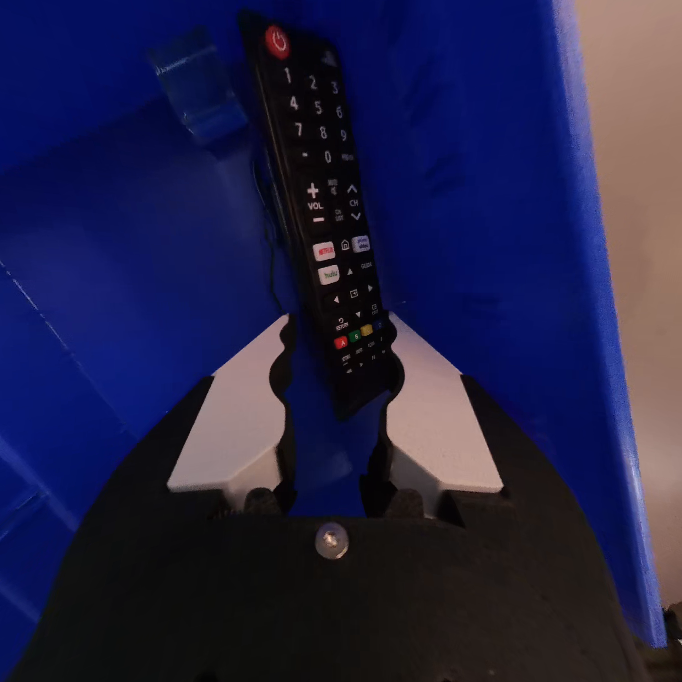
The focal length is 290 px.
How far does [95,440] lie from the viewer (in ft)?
0.479

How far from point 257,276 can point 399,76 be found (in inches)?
3.98

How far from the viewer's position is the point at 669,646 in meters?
0.289

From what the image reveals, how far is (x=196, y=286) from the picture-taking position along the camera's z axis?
0.494ft

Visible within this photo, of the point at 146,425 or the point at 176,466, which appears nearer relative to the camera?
the point at 176,466

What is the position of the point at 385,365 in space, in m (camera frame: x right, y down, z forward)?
(0.023, 0.013, 0.149)

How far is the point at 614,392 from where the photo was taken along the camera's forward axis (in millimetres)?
72

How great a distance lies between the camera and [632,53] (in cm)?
14.2

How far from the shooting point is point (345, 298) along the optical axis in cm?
13.1

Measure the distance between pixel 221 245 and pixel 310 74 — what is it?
82 mm

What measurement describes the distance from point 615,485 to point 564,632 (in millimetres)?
66

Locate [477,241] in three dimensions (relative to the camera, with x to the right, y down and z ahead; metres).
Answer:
(0.044, -0.032, 0.093)

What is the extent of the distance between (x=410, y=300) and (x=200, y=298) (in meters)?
0.114

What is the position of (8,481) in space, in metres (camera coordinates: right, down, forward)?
(-0.127, 0.054, 0.110)

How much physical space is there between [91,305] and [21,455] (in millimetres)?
72

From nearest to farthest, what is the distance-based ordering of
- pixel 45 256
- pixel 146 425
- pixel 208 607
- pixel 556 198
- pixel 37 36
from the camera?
pixel 208 607, pixel 556 198, pixel 37 36, pixel 45 256, pixel 146 425

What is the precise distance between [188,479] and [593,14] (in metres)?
0.254

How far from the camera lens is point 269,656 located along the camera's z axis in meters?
0.039

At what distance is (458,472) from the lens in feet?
0.213

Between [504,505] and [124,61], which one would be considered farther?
[124,61]

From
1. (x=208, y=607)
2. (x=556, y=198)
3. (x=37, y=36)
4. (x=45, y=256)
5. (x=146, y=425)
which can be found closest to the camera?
(x=208, y=607)

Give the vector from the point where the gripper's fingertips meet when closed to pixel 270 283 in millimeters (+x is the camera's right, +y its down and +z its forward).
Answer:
(-37, -17, 1)

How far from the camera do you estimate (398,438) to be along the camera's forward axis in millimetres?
72

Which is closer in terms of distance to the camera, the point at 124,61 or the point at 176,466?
the point at 176,466

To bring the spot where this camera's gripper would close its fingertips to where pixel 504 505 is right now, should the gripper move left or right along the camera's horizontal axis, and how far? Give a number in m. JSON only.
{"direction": "right", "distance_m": 0.034}

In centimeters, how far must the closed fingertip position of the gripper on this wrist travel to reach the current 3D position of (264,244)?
5.3

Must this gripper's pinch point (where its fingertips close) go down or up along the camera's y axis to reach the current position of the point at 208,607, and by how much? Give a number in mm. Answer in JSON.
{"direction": "down", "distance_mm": 54}
